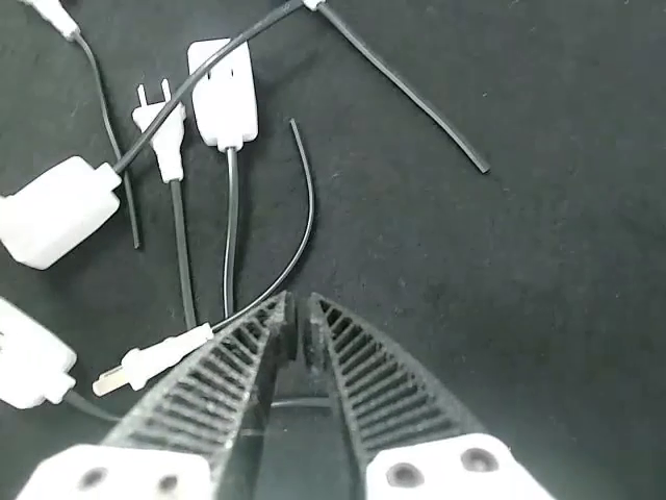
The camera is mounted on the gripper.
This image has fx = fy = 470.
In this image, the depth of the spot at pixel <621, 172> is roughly 9.8in.
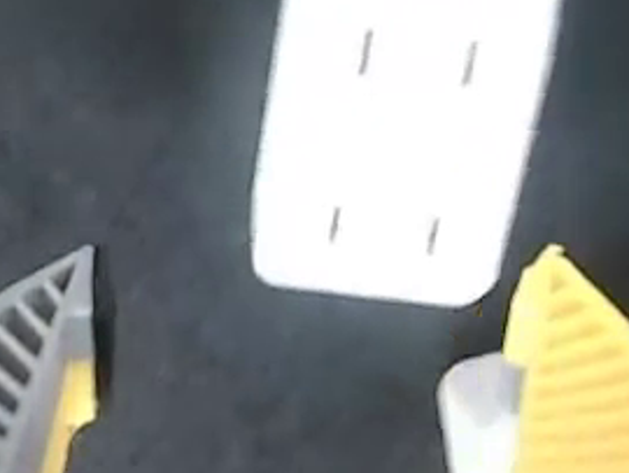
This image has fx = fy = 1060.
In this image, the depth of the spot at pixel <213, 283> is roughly 6.1in.
